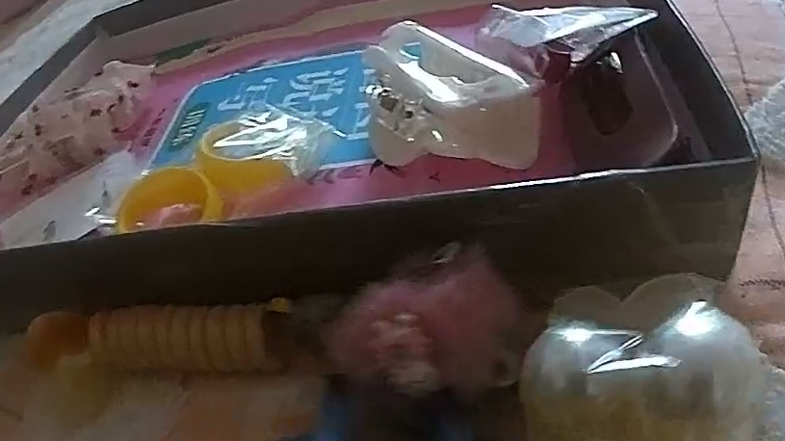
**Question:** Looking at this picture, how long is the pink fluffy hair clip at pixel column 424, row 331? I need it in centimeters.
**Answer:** It's 3.7cm long.

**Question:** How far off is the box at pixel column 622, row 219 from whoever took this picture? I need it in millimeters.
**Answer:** It's 117mm away.

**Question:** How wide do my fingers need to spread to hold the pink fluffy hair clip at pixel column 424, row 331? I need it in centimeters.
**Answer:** roughly 2.6cm

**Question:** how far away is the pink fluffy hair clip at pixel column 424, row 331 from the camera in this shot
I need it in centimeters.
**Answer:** It's about 11.0cm away.

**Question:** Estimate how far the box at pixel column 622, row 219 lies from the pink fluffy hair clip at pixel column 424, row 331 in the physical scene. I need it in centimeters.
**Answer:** About 4.8cm, straight-line.

